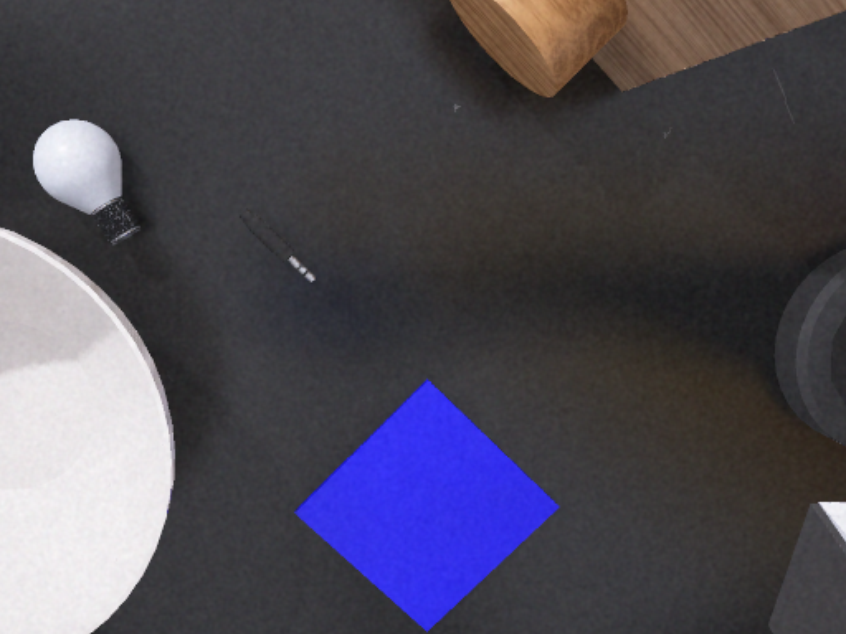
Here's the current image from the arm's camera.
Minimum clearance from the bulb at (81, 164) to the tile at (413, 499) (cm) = 12.8
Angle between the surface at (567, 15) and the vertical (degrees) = 68
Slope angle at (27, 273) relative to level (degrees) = 52
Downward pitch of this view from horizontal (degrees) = 80
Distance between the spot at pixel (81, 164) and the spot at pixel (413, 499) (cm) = 19.1
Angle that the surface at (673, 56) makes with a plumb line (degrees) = 0
